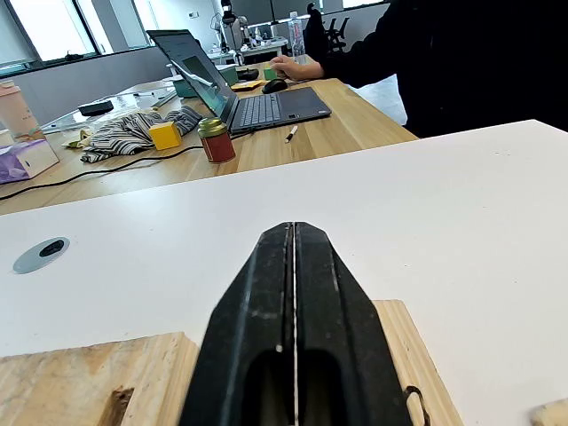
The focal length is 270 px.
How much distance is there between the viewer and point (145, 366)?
6.15 inches

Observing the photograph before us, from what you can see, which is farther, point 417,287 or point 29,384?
point 417,287

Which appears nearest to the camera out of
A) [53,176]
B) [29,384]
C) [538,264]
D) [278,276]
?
[278,276]

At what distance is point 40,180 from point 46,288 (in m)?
0.470

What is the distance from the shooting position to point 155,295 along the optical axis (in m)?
0.251

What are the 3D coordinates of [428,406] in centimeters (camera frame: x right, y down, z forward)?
(6.5, 8.7, 12.6)

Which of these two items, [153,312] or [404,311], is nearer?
[404,311]

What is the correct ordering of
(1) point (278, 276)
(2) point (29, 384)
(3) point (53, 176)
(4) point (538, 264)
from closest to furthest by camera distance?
(1) point (278, 276), (2) point (29, 384), (4) point (538, 264), (3) point (53, 176)

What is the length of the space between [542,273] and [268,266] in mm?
242

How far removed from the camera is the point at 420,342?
0.498ft

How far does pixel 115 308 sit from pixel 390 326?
0.235 m

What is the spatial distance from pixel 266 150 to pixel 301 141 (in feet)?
0.244

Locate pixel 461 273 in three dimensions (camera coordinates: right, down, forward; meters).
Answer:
(0.138, 0.042, 0.216)

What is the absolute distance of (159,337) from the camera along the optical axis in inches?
6.72

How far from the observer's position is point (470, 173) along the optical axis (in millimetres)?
335

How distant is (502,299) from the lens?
192 mm

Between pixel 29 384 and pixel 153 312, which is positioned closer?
pixel 29 384

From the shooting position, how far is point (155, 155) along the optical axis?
2.033ft

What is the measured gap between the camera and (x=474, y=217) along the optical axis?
0.269 m

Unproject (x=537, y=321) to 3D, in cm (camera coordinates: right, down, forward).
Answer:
(16.1, 6.6, 17.4)

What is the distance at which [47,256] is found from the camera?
12.92 inches

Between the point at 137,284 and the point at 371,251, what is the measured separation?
0.760 feet

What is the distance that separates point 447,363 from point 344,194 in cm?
21.7
